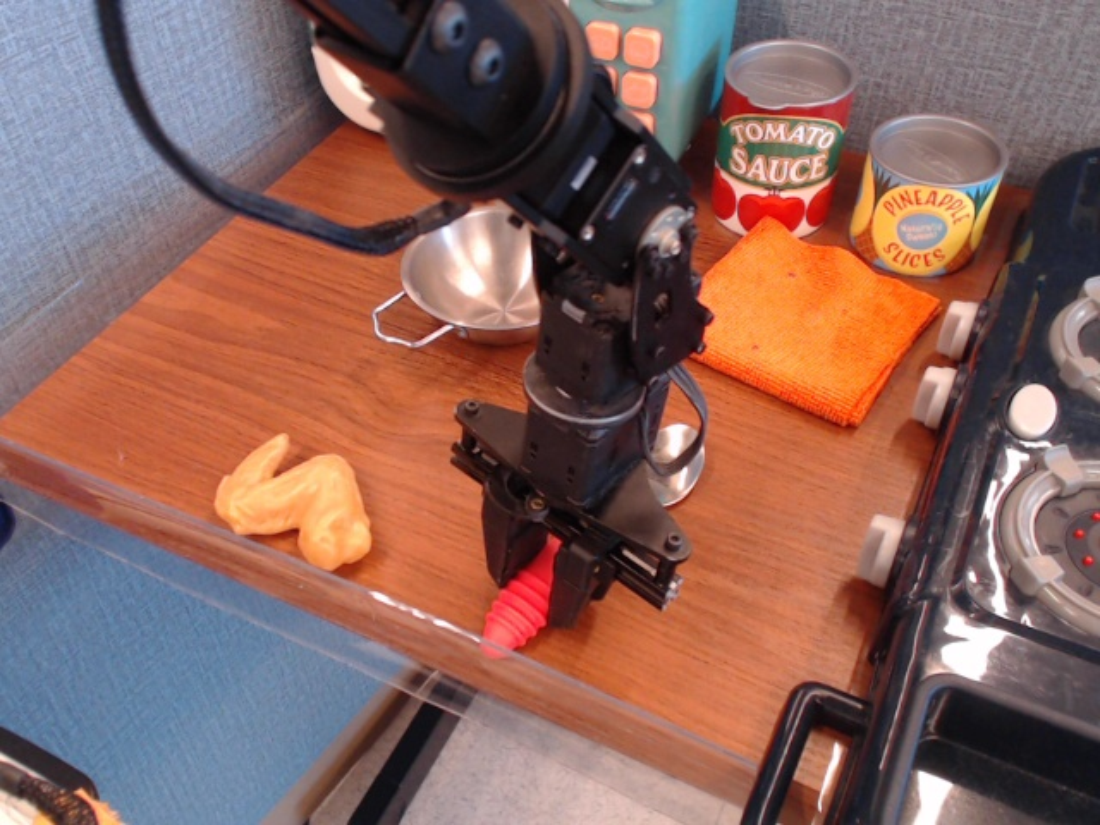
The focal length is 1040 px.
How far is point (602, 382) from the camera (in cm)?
31.7
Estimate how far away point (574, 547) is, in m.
0.367
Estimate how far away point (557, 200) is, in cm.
24.7
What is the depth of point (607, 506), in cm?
35.9
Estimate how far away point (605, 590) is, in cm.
40.4
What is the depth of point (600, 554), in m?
0.362
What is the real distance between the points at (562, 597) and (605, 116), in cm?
19.5
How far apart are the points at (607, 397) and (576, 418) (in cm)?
1.2
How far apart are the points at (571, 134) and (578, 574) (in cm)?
19.3
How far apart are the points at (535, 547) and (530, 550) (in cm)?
0.3
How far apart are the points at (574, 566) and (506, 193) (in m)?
0.180
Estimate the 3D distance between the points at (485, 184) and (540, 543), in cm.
22.6
